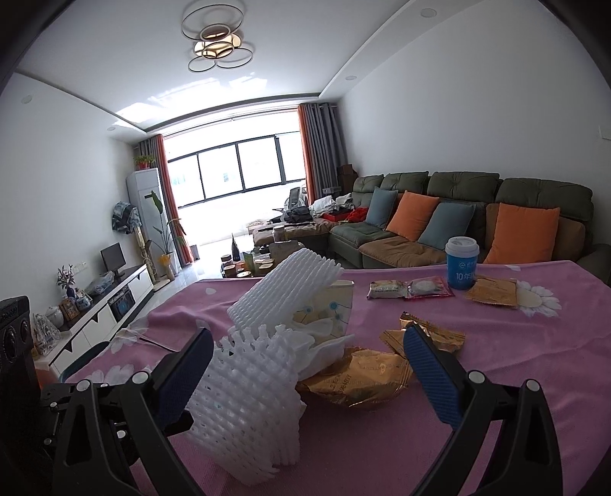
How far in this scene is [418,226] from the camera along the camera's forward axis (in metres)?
1.641

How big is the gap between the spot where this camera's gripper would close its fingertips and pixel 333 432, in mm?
111

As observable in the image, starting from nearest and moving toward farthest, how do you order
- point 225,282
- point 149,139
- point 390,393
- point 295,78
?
point 390,393, point 225,282, point 295,78, point 149,139

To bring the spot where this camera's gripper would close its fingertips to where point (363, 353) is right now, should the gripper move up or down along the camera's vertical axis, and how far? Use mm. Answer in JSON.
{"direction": "down", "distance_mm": 46}

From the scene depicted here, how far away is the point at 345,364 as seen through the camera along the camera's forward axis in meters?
0.190

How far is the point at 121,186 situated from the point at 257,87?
241.8 cm

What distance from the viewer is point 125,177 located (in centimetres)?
262.5

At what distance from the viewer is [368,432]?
6.04 inches

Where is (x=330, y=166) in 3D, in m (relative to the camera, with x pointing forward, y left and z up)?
(3.642, -0.389, 1.615)

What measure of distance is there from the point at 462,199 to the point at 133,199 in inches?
156.20

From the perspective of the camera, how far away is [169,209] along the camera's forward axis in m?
3.221

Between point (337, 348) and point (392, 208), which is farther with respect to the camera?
point (392, 208)

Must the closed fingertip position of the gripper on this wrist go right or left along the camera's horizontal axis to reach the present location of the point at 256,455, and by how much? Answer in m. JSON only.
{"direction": "left", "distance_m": 0.034}

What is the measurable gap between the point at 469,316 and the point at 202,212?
484.1cm

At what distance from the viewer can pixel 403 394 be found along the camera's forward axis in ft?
0.600

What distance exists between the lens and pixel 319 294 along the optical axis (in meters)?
0.234

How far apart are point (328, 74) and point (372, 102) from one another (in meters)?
0.713

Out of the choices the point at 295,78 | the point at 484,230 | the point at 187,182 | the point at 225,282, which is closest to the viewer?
the point at 225,282

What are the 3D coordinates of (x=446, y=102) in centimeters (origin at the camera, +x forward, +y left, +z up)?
(137.8, -118.4, 138.3)

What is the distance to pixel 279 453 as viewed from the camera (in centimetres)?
12.4

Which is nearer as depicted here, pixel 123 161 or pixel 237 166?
pixel 123 161

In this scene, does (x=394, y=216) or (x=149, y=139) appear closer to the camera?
(x=394, y=216)

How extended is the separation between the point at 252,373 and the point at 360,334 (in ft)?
0.605

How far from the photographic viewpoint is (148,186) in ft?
9.095

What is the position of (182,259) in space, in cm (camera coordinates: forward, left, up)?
(350.0, 206.0, 8.7)

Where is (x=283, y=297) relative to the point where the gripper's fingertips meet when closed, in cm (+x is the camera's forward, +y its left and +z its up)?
(9.6, 2.4, 0.4)

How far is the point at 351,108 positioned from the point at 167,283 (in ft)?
12.350
